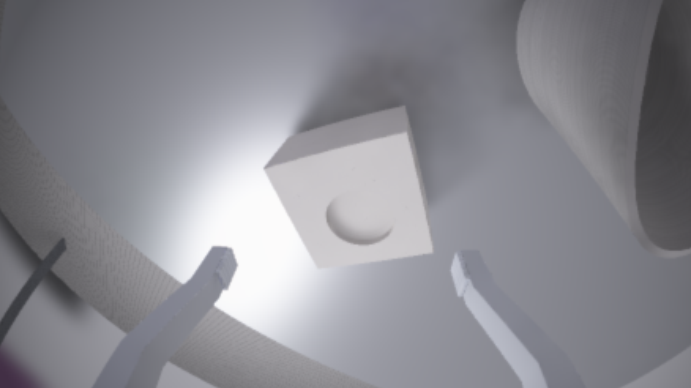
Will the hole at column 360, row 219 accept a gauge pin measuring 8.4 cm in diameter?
No.
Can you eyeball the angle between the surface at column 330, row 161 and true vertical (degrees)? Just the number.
90
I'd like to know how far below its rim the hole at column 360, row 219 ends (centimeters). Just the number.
0.5
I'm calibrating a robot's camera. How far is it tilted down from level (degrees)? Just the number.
55
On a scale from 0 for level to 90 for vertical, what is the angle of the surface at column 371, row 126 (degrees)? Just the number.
90
